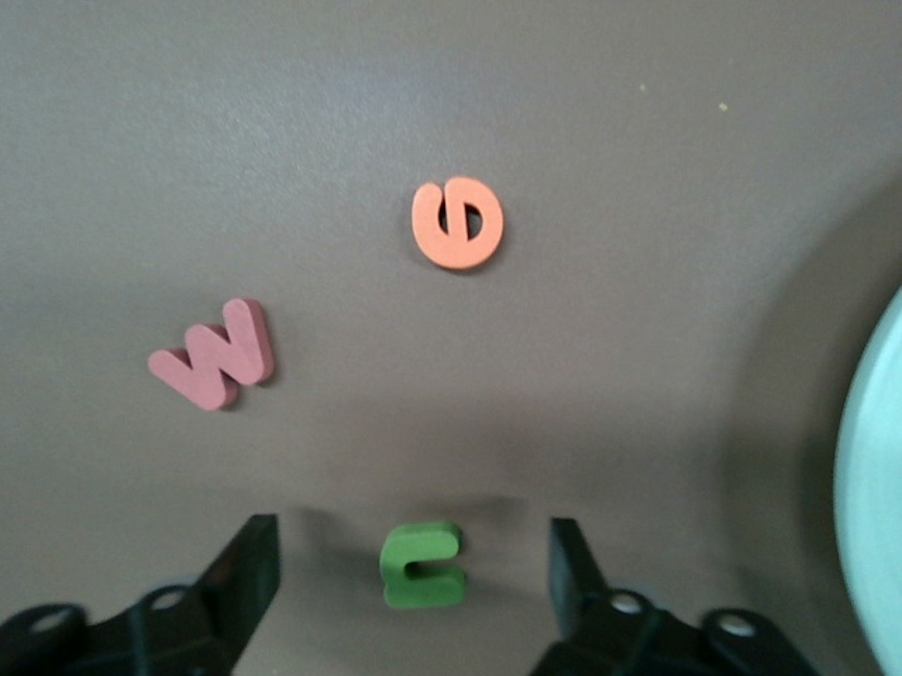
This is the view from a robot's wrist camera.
**Question:** How far left or right should I steer the arm to line up with the round pale mint-green plate seen at (868, 454)?
**Answer:** 11.3 cm right or so.

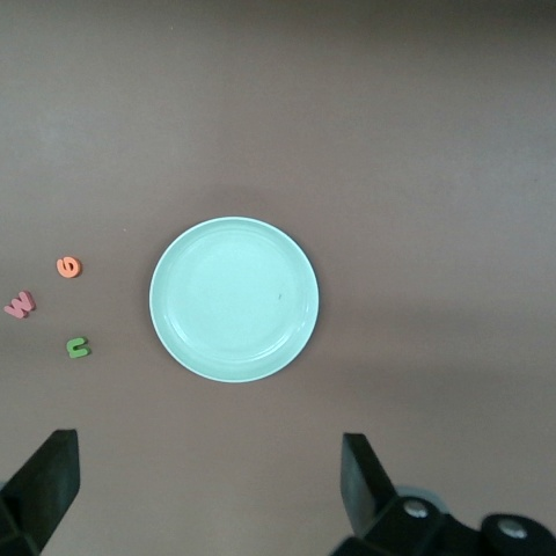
**Question:** How far left or right should I steer the arm to line up with the plate seen at (234, 286)?
**Answer:** 0.3 cm right or so.

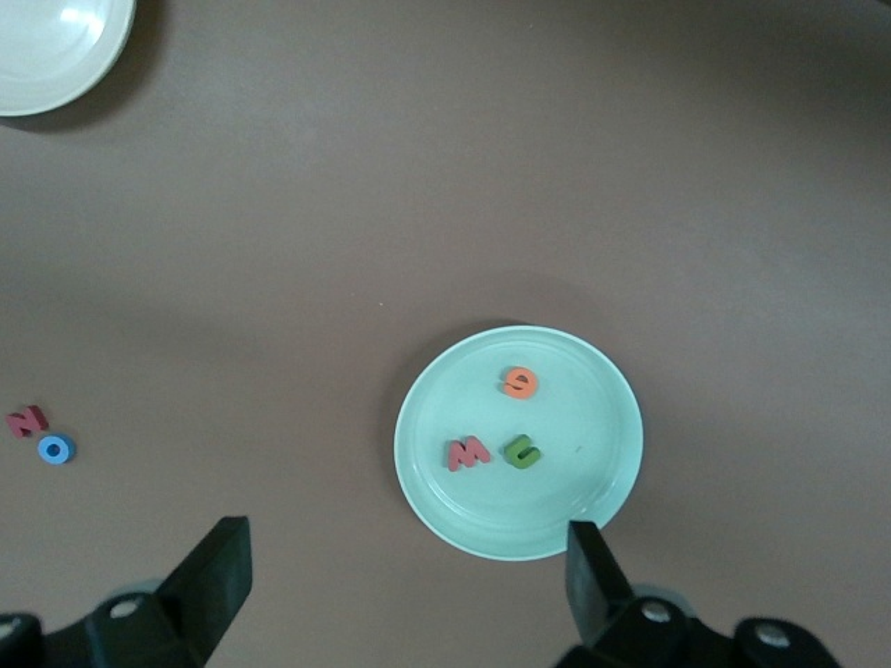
**Question:** How far left or right should I steer the arm to line up with the plate seen at (503, 511)?
**Answer:** 6.0 cm right or so.

